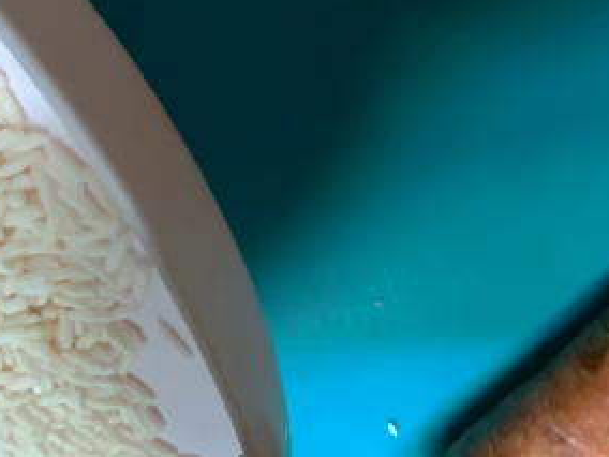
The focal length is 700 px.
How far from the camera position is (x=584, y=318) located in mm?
155

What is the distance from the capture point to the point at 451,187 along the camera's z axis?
148 millimetres

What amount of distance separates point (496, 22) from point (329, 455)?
12.3 cm

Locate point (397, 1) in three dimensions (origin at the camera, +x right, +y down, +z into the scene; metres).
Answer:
(0.017, -0.043, 0.132)

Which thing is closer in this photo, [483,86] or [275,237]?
[483,86]

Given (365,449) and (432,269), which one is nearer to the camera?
(432,269)

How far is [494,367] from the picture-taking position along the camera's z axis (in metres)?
0.167

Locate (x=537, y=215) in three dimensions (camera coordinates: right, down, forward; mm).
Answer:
(48, -3, 146)

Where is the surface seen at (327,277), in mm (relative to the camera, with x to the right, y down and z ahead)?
(5, 12, 166)

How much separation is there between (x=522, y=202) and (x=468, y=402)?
0.185 ft

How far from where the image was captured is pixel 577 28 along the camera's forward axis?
0.418 ft

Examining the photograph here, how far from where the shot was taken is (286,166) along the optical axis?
6.07 inches

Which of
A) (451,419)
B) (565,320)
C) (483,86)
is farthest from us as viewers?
(451,419)

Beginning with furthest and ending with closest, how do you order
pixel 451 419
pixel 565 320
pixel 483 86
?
pixel 451 419
pixel 565 320
pixel 483 86

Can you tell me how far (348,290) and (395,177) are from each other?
3.2 centimetres

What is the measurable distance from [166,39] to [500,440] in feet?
0.372

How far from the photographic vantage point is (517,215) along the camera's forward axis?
14.7cm

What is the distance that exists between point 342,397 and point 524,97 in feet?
0.296

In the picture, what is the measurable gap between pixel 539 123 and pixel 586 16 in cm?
2.1

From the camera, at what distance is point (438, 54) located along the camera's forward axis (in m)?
0.135

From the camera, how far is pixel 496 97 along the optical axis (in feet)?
0.448

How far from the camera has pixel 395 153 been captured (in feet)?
0.482

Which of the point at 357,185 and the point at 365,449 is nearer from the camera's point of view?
the point at 357,185
